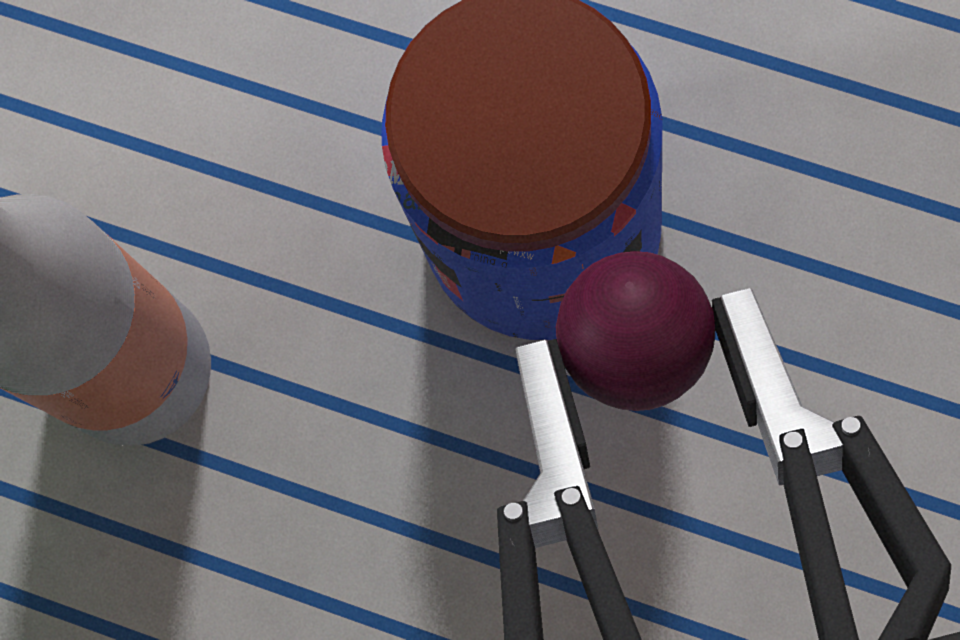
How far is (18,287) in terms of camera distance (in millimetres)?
591

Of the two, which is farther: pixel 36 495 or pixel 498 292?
pixel 36 495

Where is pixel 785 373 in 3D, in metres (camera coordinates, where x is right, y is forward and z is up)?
(0.079, 0.532, -0.014)

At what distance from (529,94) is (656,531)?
0.19 m

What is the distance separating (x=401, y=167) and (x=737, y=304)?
129 millimetres

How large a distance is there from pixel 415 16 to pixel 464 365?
13.7 centimetres

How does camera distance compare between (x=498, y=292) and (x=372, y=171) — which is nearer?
(x=498, y=292)

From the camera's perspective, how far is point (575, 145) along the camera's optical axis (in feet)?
2.04

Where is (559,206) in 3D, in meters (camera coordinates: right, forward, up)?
(0.024, 0.619, 0.034)

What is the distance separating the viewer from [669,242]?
76.3 cm

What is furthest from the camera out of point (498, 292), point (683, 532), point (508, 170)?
point (683, 532)

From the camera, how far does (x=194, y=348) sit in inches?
29.17

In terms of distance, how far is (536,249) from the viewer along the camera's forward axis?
2.066 feet

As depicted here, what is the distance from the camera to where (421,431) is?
0.76 m

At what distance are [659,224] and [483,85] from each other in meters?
0.12

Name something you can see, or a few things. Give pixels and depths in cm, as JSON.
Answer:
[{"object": "ball", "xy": [635, 331], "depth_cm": 53.3}]

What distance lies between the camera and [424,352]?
762 mm

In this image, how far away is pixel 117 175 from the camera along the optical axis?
78.6 centimetres
